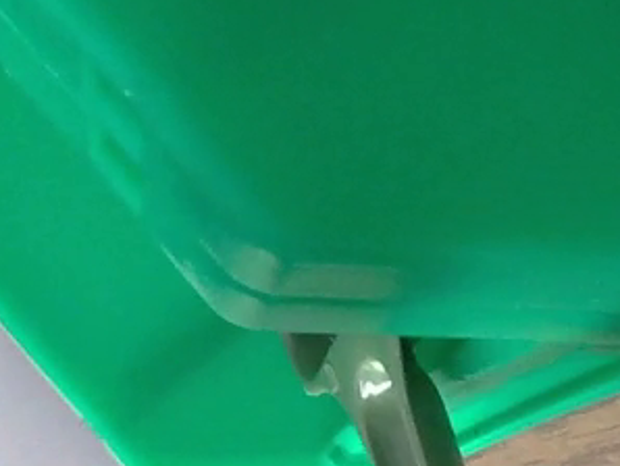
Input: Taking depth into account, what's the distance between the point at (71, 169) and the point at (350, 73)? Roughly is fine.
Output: around 5 inches
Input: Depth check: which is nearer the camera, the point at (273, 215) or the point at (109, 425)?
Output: the point at (273, 215)
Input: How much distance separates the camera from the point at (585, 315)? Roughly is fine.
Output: around 3 inches
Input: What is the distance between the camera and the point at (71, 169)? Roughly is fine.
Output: around 7 inches
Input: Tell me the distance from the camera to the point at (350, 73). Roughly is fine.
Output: around 3 inches
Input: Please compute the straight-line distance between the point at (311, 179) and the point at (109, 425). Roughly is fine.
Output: around 5 inches
